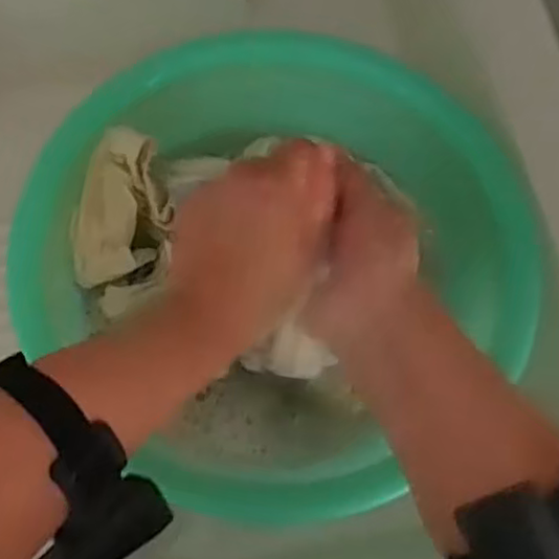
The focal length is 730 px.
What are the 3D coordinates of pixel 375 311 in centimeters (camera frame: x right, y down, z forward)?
(5.0, 1.7, 39.2)

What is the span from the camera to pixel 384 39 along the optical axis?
693mm

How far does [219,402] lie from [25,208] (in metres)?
0.197

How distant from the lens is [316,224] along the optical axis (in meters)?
0.413

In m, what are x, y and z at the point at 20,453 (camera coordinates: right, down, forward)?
(-0.114, 0.077, 0.309)

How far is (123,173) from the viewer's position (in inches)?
20.95

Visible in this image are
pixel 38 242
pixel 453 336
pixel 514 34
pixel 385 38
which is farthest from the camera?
pixel 385 38

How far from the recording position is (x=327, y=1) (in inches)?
28.29

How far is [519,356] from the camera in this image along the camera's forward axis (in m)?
0.489

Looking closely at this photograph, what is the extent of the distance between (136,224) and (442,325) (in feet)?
0.862

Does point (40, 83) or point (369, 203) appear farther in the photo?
point (40, 83)

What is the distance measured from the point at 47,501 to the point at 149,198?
283 millimetres

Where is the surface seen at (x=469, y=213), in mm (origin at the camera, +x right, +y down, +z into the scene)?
(136, -48, 542)

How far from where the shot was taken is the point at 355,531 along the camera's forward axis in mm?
483

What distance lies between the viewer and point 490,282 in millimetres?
516

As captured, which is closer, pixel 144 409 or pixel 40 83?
pixel 144 409

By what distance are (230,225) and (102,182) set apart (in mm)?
173

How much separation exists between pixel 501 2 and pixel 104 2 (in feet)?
1.091

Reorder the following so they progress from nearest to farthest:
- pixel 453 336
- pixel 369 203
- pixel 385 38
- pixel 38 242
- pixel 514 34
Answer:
1. pixel 453 336
2. pixel 369 203
3. pixel 38 242
4. pixel 514 34
5. pixel 385 38

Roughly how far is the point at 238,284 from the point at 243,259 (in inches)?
0.57

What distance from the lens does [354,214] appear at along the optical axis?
1.403ft

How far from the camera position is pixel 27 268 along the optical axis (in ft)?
1.601
